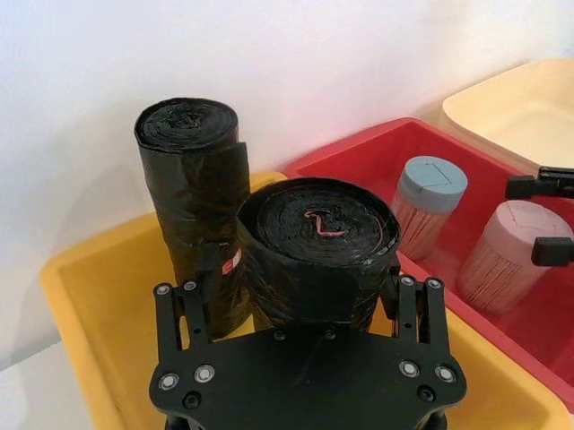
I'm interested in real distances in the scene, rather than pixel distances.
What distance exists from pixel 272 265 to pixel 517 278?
22.2 centimetres

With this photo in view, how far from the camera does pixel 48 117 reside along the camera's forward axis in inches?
6.85

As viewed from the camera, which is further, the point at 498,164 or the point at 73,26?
the point at 498,164

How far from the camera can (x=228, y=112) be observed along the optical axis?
0.546 feet

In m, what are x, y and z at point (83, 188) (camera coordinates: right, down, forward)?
(-0.118, -0.016, 0.205)

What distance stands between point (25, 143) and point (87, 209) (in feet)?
0.168

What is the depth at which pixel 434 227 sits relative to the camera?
0.290 meters

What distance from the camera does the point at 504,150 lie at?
329 millimetres

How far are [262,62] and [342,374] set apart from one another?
200mm

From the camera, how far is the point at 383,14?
284 millimetres

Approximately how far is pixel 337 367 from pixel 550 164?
0.493m

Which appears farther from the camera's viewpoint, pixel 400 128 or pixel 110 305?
pixel 400 128

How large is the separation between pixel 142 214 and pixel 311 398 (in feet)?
0.615

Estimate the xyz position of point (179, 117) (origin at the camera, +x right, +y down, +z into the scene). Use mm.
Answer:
(-48, -45, 160)

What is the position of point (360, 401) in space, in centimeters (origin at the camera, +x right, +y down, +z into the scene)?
(2.0, 5.0, 9.5)

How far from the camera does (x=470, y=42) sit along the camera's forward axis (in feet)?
1.324

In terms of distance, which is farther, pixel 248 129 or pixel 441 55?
pixel 441 55

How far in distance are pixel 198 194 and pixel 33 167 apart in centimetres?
9.8

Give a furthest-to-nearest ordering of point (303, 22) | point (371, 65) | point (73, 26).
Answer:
point (371, 65) > point (303, 22) > point (73, 26)

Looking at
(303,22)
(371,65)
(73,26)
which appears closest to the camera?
(73,26)

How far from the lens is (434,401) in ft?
0.311

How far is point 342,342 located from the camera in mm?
113

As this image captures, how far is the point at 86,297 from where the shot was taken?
23.1 centimetres
